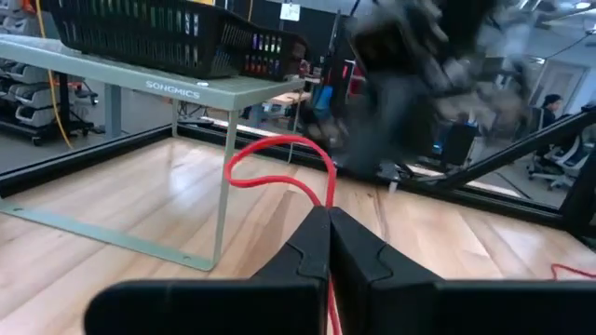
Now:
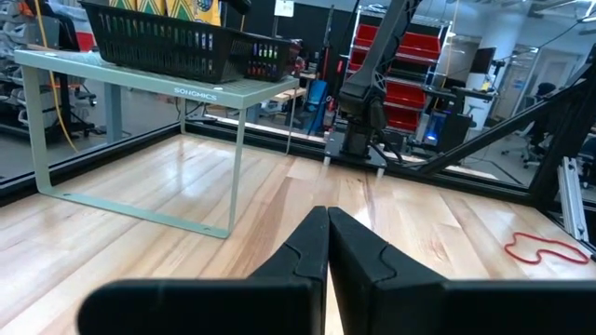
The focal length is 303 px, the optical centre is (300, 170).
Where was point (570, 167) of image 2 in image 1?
out of view
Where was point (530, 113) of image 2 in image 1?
[565, 125]
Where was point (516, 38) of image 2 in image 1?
[523, 48]
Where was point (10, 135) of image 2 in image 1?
[8, 132]
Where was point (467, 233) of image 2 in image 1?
[497, 262]
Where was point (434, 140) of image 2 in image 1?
[439, 149]
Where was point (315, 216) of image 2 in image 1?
on the gripper
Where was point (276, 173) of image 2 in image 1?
[275, 186]
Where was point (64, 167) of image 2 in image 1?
[21, 175]
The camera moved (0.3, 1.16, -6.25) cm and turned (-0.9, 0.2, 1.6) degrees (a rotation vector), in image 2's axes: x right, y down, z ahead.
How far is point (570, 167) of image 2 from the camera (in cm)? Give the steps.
Same point in image 1: out of view, so can't triangulate
Estimated depth ≈ 52.7 cm
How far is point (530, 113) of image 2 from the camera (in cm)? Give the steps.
Same point in image 1: (565, 125)
Lens distortion: small
Without the rotation = (565, 125) rotated by (0.9, -0.2, -1.6) degrees = (562, 113)
Shift in x = 562 - 530 = 32 px
Pixels from centre = 562 - 300 = 262 px
Depth = (focal length × move right - pixels from centre × move ahead) / shift = (303 × 0.3 - 262 × (-6.25)) / 32 = (90.9 - (-1637.5)) / 32 = 1728.4 / 32 = 54.0 cm
